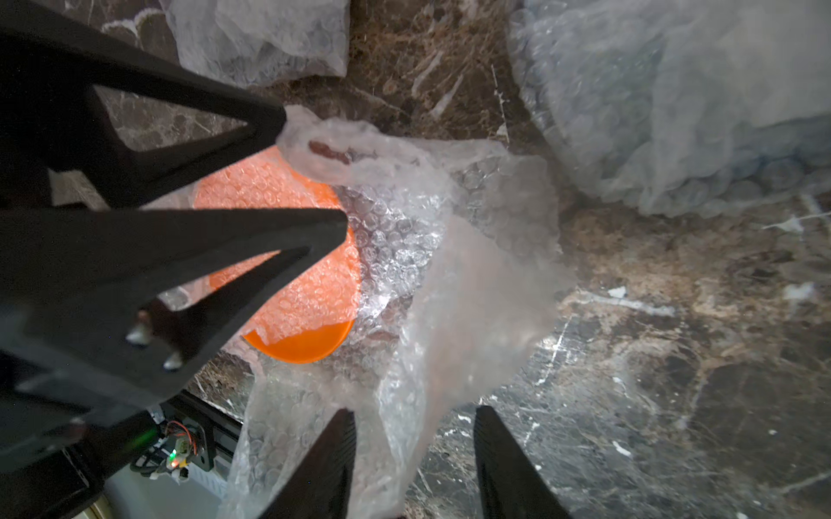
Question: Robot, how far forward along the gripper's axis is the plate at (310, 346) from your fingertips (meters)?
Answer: 0.101 m

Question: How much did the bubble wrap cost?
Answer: The photo can't show that.

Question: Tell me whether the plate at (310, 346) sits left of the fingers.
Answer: Yes

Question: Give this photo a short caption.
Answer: Robot gripper above bubble wrap on a marbled surface

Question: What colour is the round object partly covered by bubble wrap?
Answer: The round object is orange.

